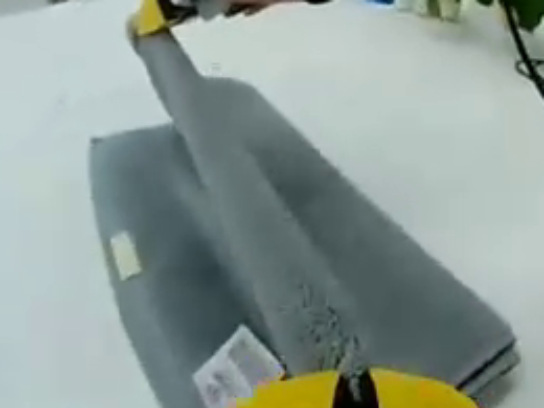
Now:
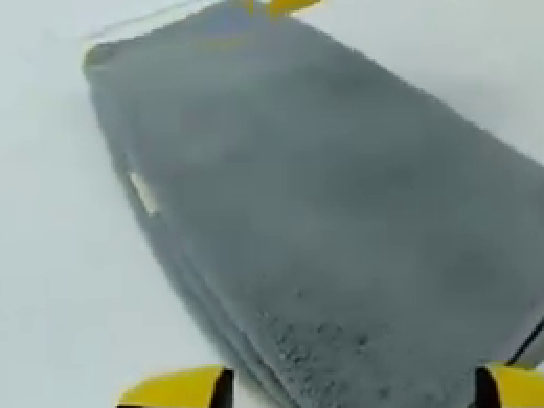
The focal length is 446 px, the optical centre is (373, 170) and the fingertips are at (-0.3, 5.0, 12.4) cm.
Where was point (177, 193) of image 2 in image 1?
[151, 271]
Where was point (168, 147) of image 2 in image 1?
[149, 230]
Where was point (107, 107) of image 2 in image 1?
[102, 183]
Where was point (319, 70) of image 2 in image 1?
[284, 167]
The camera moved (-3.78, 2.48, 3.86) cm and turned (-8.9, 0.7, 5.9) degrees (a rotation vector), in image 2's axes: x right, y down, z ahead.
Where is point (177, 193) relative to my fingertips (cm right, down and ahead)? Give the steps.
Same point in image 1: (151, 271)
Lens distortion: too large to triangulate
Depth ≈ 21.6 cm
Right of the camera ≈ -10.2 cm
Down from the camera ≈ 1.2 cm
From the fingertips = (right, down, depth) - fingertips = (-10.2, 1.2, 21.6) - (-0.3, 5.0, 12.4) = (-9.9, -3.8, 9.2) cm
Between the fingers? no
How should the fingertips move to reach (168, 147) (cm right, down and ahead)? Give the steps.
Same point in image 1: (149, 230)
Lens distortion: too large to triangulate
Depth ≈ 24.4 cm
Right of the camera ≈ -12.2 cm
Down from the camera ≈ -1.4 cm
From the fingertips = (right, down, depth) - fingertips = (-12.2, -1.4, 24.4) - (-0.3, 5.0, 12.4) = (-11.9, -6.4, 12.0) cm
Between the fingers? no
